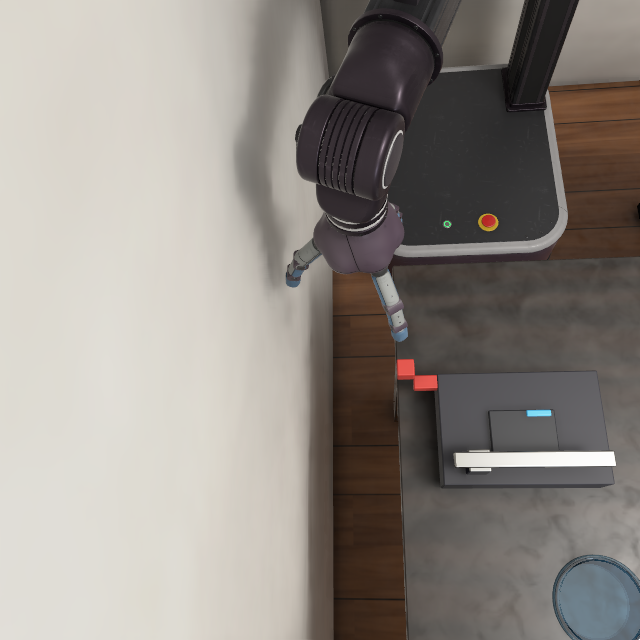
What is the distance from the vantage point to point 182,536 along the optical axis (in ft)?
1.25

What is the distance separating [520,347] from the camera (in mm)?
836

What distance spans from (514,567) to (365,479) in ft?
2.65

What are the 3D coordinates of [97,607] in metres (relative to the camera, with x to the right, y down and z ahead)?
(-0.098, 0.127, 0.267)

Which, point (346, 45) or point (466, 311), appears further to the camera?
point (346, 45)

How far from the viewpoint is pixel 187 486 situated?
0.40m

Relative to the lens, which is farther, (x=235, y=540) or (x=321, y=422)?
(x=321, y=422)

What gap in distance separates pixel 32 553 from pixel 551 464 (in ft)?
1.98

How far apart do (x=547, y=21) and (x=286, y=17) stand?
683 millimetres

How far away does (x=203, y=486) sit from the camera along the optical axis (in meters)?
0.43

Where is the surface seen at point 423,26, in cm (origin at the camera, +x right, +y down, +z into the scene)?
(8.1, -23.1, 47.6)

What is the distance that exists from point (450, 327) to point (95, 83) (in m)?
0.66

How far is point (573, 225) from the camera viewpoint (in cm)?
171.6

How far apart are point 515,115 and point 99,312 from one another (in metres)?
1.52

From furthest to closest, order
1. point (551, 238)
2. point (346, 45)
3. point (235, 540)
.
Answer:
1. point (346, 45)
2. point (551, 238)
3. point (235, 540)

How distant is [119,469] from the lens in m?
0.29

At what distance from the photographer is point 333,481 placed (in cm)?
153.9

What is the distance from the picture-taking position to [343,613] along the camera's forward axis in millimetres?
1432

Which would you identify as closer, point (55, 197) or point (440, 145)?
point (55, 197)

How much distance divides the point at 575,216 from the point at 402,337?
4.139ft

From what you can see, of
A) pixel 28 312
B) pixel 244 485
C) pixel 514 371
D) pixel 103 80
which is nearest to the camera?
pixel 28 312

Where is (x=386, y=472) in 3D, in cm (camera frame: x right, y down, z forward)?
(16.8, 38.6, 153.3)

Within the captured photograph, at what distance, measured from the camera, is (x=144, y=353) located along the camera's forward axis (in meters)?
0.33
